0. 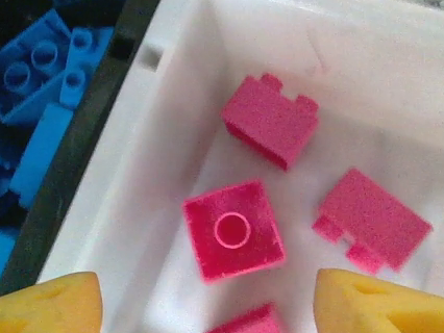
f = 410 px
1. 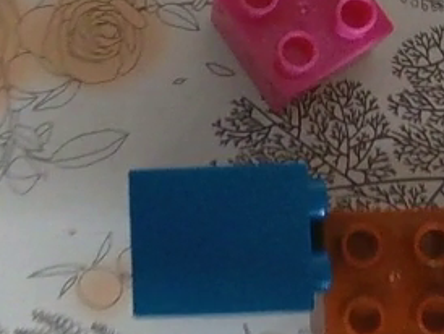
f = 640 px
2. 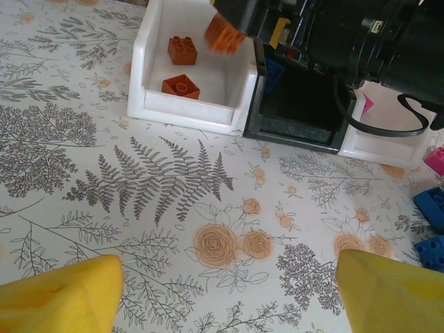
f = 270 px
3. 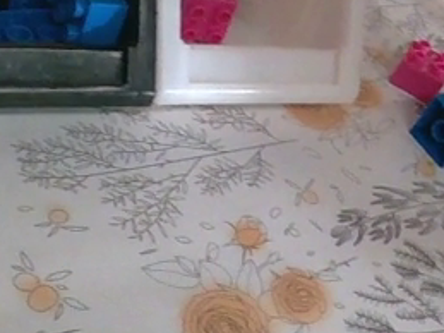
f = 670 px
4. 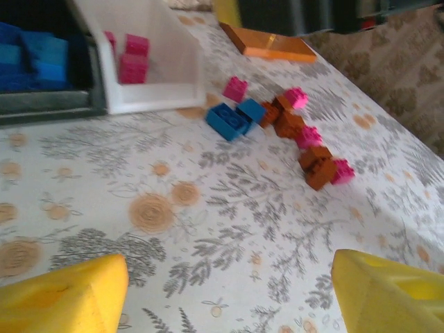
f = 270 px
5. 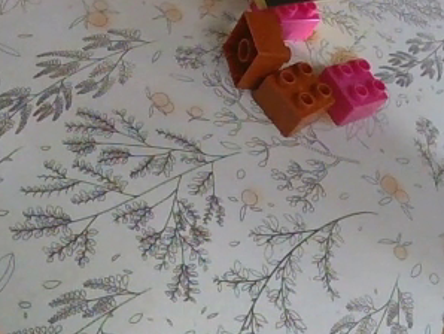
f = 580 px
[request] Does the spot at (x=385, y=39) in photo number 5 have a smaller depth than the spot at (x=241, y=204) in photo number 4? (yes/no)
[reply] no
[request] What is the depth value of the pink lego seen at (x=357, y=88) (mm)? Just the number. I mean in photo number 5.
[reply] 339
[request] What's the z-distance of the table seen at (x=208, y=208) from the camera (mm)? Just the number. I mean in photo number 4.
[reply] 283
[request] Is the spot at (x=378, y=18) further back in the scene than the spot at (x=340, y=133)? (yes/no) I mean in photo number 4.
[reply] no
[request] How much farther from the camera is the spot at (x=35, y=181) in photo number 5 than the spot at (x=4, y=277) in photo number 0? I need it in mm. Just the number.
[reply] 147
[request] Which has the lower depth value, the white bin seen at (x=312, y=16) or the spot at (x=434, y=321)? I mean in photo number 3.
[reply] spot at (x=434, y=321)
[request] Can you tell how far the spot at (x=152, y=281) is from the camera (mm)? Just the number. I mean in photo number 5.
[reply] 252
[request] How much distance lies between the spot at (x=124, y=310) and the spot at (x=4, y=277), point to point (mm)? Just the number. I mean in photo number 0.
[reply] 51
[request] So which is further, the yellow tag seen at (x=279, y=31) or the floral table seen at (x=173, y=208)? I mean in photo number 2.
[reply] floral table
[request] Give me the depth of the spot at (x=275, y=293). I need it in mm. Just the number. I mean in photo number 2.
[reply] 237
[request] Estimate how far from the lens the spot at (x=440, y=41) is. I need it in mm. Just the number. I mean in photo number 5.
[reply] 443
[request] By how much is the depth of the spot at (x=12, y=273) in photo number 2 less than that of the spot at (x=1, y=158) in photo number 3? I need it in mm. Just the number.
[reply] 114
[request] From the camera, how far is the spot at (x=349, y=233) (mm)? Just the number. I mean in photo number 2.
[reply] 297
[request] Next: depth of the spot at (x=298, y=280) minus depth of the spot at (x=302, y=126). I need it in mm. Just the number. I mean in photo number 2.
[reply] -55
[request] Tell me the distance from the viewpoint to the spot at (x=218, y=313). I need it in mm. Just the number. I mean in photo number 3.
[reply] 287
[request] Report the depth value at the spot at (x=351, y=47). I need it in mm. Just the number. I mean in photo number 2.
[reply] 179
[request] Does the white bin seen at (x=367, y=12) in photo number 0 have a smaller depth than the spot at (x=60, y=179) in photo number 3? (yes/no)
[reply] yes
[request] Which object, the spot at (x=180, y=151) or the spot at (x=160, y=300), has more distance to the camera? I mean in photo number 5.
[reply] spot at (x=180, y=151)
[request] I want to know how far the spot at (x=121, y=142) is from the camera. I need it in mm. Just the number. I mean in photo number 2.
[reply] 277
